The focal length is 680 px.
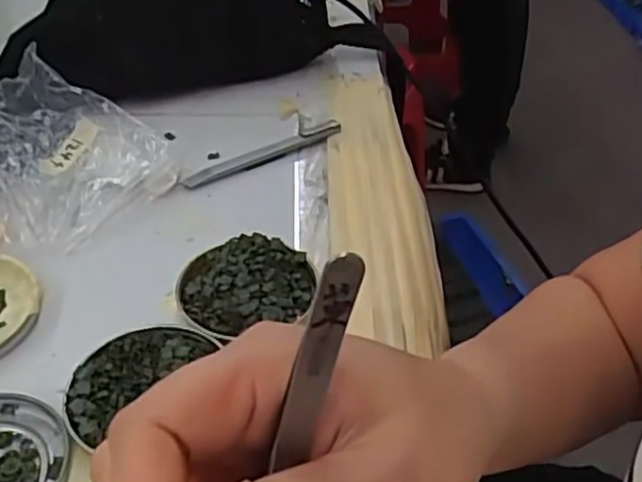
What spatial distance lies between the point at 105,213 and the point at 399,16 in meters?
2.025

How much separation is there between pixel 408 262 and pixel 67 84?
258mm

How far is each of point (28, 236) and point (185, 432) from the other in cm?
29.7

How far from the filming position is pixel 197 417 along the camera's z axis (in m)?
0.162

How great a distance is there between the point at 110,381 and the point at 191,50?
314 mm

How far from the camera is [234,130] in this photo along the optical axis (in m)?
0.531

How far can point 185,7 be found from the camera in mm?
531

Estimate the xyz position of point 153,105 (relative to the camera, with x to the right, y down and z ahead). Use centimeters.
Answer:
(-13.8, -11.3, 57.0)

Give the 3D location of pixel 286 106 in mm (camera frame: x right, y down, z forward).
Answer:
(-28, -111, 561)

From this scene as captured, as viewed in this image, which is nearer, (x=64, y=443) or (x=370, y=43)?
(x=64, y=443)

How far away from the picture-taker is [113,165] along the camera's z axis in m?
0.455

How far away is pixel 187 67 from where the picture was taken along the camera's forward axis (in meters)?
0.570

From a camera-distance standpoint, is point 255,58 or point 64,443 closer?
point 64,443

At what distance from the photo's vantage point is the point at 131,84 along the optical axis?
568mm

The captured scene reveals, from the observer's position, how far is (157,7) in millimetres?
532

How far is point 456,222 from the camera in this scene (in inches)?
48.70

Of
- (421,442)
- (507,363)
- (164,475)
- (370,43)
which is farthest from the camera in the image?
(370,43)

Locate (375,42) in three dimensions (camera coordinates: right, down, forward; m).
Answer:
(0.051, -0.182, 0.620)

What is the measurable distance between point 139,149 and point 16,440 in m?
0.202

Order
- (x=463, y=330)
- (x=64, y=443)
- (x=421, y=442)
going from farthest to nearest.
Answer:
1. (x=463, y=330)
2. (x=64, y=443)
3. (x=421, y=442)

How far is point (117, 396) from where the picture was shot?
0.335 metres

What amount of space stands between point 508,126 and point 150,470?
6.405 ft

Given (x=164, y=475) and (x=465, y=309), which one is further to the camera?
(x=465, y=309)
